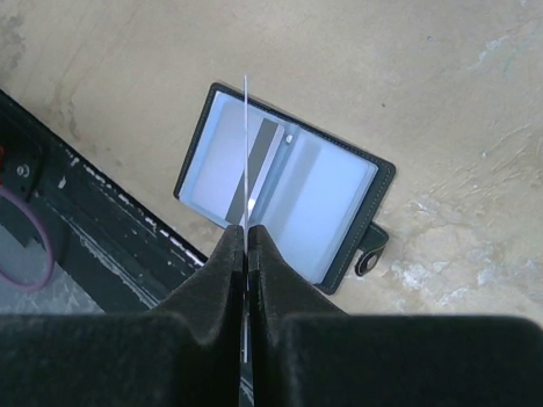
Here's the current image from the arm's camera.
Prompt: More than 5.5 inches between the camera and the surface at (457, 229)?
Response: Yep

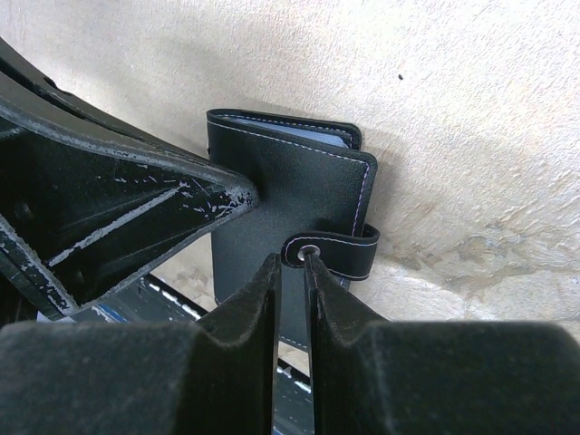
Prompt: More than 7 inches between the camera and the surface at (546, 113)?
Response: Nope

